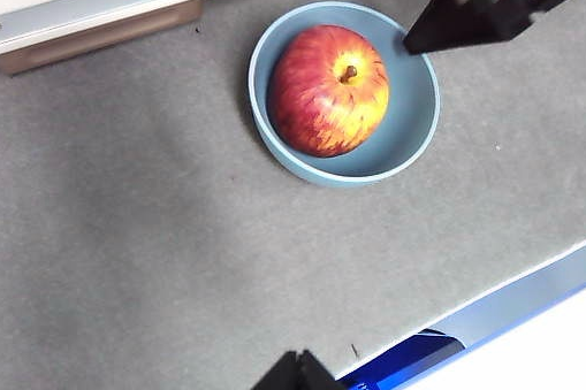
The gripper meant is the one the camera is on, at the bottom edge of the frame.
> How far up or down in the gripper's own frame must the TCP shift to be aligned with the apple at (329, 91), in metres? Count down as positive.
-0.057
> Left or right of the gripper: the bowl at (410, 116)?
right
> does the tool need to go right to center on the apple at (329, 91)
yes
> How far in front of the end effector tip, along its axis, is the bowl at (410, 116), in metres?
0.242
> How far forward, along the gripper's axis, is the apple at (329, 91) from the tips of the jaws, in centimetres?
21.5
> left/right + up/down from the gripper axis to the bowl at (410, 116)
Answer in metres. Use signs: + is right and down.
[0.071, -0.041]
